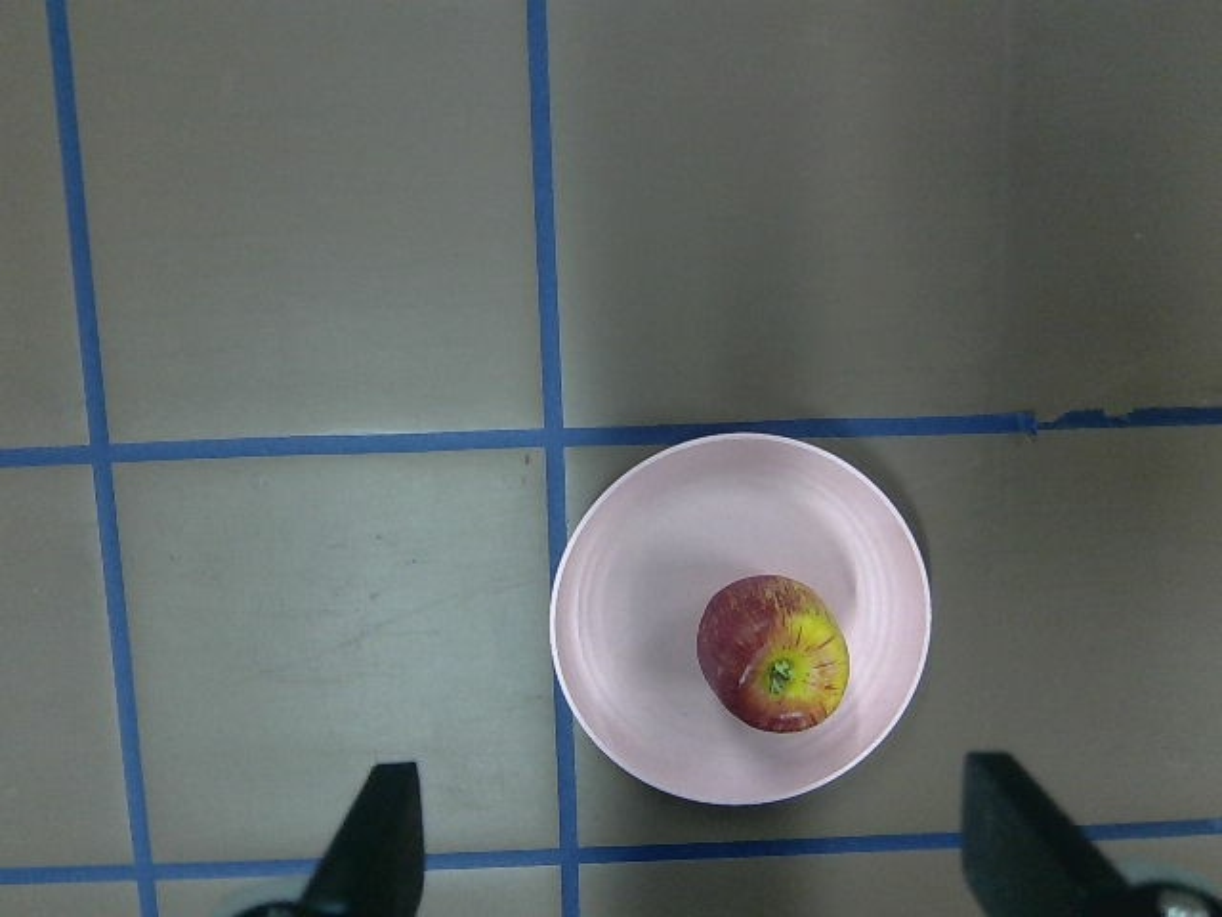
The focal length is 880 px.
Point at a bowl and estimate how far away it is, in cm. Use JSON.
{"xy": [718, 511], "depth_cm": 46.9}
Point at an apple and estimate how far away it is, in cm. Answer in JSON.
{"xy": [770, 640], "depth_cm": 41.1}
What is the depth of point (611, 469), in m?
0.47
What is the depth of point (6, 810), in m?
0.49
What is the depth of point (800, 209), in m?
0.46
